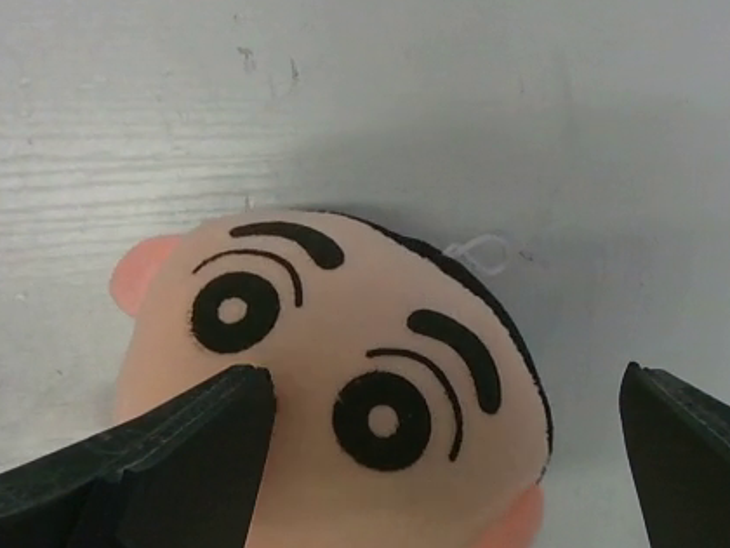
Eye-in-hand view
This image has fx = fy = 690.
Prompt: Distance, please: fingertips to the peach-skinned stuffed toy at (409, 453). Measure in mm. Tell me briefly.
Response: 19mm.

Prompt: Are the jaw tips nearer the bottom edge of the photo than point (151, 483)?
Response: No.

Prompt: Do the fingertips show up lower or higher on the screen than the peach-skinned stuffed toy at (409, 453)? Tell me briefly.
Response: The fingertips are higher in the photo.

